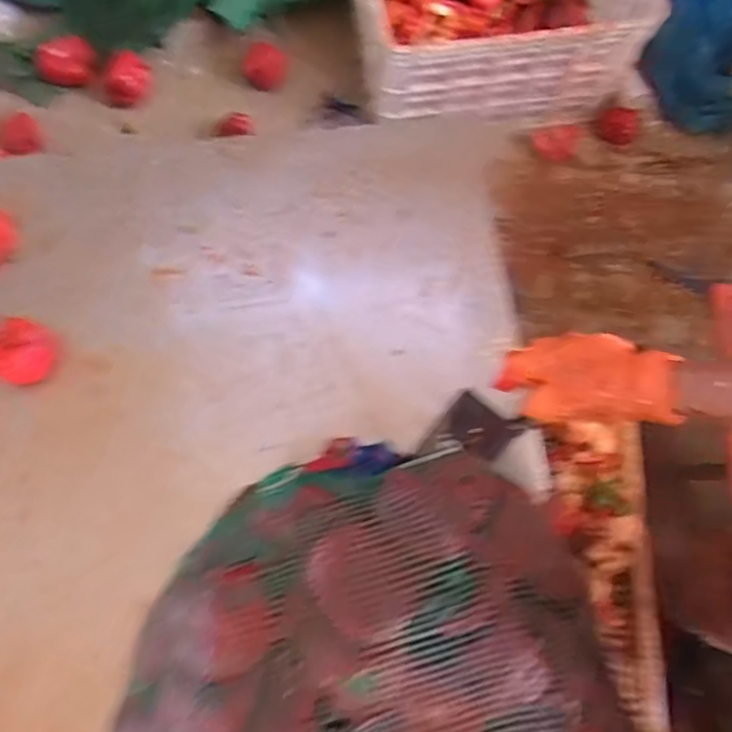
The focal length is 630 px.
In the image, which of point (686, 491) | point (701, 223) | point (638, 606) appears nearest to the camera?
point (638, 606)

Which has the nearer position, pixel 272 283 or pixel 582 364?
pixel 582 364

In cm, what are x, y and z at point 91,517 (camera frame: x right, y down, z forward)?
(-33.1, 18.1, 75.0)

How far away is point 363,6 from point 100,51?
0.614 m

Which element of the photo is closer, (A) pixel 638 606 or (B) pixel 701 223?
(A) pixel 638 606

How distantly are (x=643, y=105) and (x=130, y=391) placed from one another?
123.3cm

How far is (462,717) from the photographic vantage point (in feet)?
1.821

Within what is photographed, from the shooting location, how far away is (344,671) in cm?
55.3

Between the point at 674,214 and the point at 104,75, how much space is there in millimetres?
1283

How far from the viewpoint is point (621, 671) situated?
86.5 cm

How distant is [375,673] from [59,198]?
2.414ft

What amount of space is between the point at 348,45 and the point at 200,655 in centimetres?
131.8

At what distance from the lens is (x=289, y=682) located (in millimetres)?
551

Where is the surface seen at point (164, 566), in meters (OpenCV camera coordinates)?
(-0.237, 0.233, 0.741)

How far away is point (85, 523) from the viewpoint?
74.7 centimetres

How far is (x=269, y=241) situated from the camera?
34.43 inches

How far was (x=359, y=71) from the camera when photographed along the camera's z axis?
144.7cm

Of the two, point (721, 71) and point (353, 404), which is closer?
point (353, 404)

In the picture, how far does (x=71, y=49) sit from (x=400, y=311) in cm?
104.3

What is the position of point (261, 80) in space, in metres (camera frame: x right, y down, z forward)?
(-0.261, -0.708, 1.503)

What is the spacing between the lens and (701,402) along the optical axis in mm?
493

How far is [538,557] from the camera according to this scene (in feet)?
2.045

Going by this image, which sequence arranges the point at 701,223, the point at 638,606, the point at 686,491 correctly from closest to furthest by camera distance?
the point at 638,606 → the point at 686,491 → the point at 701,223
